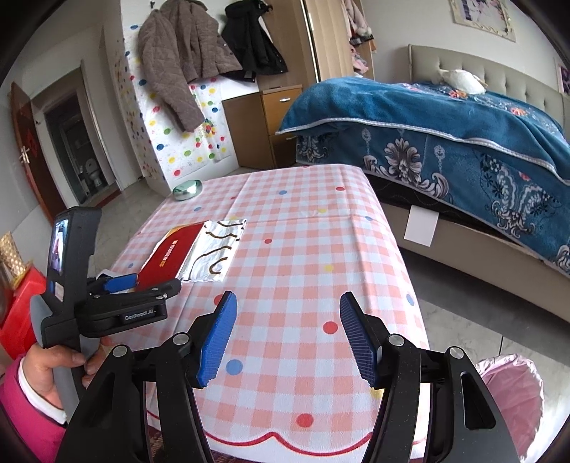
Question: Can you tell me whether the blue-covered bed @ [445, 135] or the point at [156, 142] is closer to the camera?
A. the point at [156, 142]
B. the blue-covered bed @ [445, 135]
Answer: B. the blue-covered bed @ [445, 135]

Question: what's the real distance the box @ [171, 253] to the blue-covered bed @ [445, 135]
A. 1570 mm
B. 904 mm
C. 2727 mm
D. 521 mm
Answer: D. 521 mm

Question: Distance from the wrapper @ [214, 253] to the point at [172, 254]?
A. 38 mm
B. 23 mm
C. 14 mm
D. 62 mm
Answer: D. 62 mm

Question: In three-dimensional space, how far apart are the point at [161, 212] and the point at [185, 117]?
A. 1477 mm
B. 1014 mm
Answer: B. 1014 mm

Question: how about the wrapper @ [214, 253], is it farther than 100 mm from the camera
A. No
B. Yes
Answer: B. Yes

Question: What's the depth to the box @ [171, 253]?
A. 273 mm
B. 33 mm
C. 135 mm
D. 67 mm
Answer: A. 273 mm

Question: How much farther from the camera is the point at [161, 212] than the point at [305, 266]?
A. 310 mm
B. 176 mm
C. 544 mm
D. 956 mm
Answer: B. 176 mm

